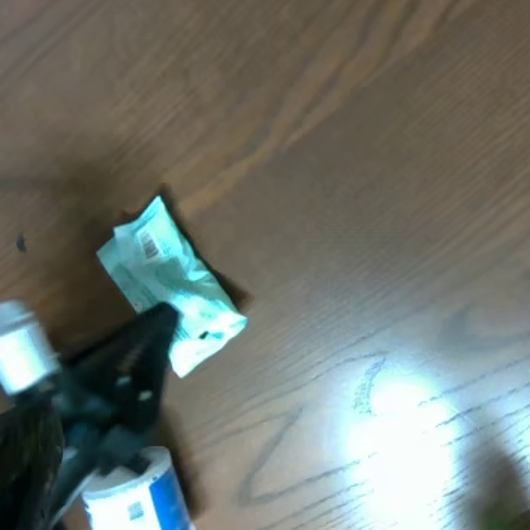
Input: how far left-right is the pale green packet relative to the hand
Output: 11.7 centimetres left
